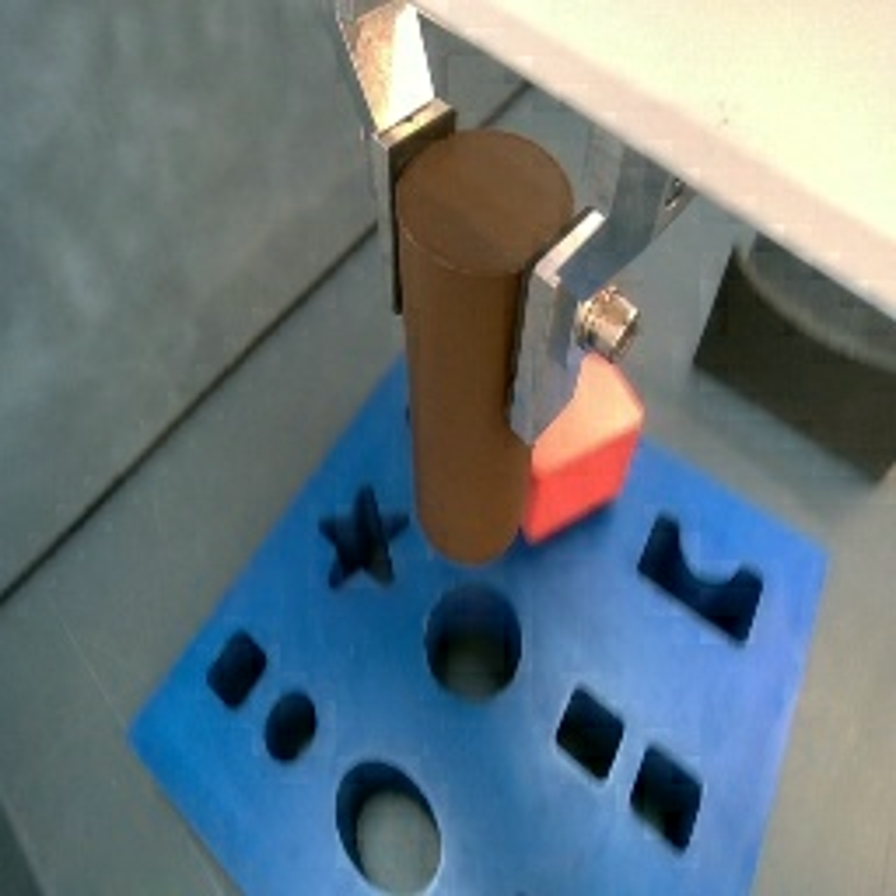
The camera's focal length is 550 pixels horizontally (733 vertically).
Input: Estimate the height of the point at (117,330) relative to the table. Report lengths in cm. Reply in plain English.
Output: Relative to the table, the height of the point at (117,330) is 4.7 centimetres.
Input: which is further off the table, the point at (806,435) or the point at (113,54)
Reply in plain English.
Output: Of the point at (806,435) and the point at (113,54), the point at (113,54) is higher.
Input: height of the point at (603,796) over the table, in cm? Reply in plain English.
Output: Measured up from the table, the point at (603,796) is at 5.0 centimetres.
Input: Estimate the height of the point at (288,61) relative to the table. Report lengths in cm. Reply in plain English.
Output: Measured up from the table, the point at (288,61) is at 9.0 centimetres.
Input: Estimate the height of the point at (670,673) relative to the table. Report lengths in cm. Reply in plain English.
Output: Measured up from the table, the point at (670,673) is at 5.0 centimetres.
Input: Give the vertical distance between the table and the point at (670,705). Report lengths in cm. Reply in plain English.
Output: Measured up from the table, the point at (670,705) is at 5.0 centimetres.
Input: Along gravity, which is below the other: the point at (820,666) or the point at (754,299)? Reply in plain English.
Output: The one that's lower is the point at (820,666).
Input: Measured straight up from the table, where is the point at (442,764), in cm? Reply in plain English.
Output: The point at (442,764) is 4.9 centimetres above the table.
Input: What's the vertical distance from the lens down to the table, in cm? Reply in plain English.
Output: The lens's height over the table is 28.3 centimetres.
